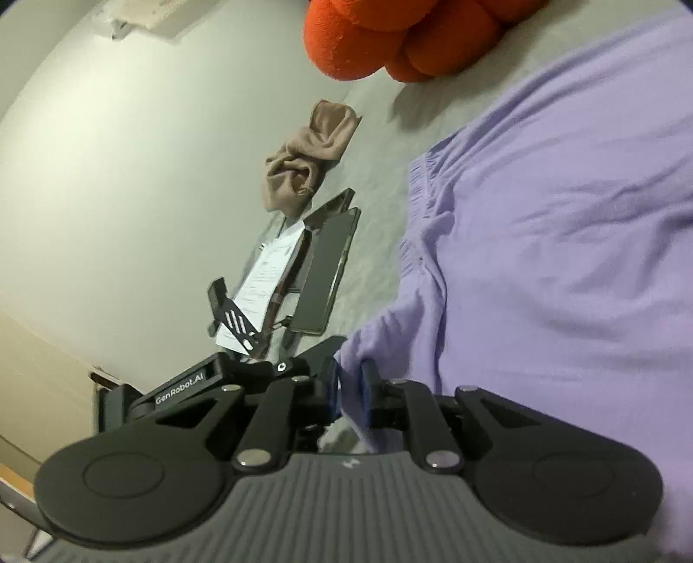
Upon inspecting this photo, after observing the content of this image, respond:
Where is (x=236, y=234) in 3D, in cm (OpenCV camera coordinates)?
(-57.6, -27.5, 157.9)

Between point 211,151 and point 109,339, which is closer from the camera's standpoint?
point 109,339

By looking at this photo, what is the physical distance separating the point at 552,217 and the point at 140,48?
2.34 meters

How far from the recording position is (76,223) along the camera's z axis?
1.18m

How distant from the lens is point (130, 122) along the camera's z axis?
1.30 m

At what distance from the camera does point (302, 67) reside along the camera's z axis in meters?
1.78

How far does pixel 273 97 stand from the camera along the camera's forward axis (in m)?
1.69

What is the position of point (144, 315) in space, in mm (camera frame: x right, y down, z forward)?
(-1004, 138, 1356)

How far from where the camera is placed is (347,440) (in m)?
0.23

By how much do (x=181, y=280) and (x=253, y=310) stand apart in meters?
1.08

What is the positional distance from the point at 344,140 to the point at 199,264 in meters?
1.12

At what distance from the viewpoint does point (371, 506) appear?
1.78 inches

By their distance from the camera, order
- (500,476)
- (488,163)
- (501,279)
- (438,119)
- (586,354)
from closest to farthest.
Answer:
(500,476) < (586,354) < (501,279) < (488,163) < (438,119)

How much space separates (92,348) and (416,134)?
169.0 centimetres

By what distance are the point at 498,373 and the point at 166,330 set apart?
1606 mm

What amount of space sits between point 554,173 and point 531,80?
0.10 metres

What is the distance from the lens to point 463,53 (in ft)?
0.93

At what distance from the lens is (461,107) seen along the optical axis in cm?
28.4

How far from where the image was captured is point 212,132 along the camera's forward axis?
152.4cm

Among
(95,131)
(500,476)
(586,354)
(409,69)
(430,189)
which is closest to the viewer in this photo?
(500,476)

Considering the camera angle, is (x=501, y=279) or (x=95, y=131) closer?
(x=501, y=279)

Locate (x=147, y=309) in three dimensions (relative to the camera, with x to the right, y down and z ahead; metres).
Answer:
(-0.988, 0.108, 1.366)

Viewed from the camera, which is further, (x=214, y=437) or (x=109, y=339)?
(x=109, y=339)
